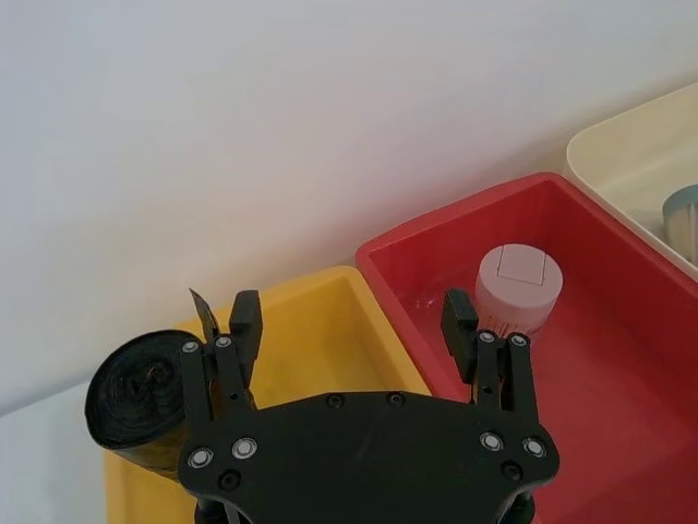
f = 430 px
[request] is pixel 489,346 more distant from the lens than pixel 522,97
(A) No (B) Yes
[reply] A
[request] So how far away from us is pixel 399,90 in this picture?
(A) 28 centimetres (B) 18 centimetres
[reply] A
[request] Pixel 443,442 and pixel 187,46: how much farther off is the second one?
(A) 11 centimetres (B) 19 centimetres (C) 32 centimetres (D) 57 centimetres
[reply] A
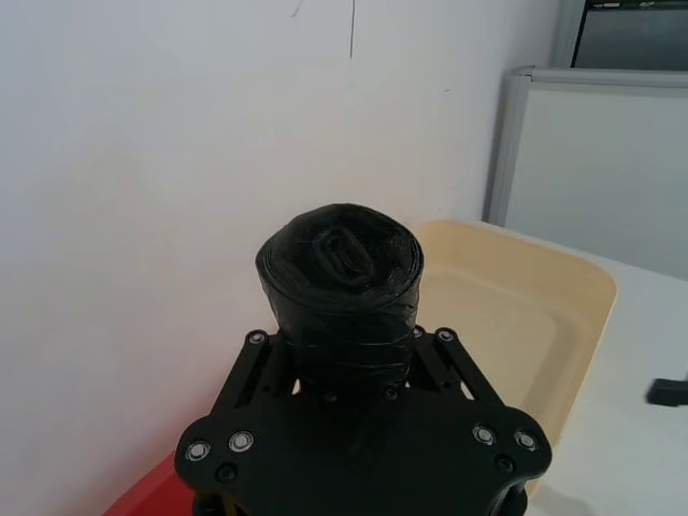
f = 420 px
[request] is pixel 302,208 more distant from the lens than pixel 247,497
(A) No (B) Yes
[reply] B
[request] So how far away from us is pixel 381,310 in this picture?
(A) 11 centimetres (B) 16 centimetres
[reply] A
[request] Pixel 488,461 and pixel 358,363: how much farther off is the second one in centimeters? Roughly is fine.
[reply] 2 centimetres
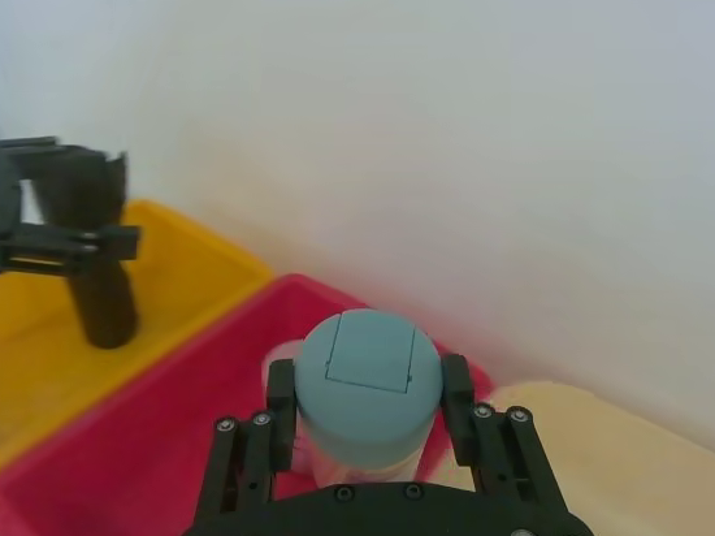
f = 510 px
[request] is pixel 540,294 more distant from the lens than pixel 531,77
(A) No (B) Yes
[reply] B
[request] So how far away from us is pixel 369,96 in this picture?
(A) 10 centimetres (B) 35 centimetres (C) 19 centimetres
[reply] B
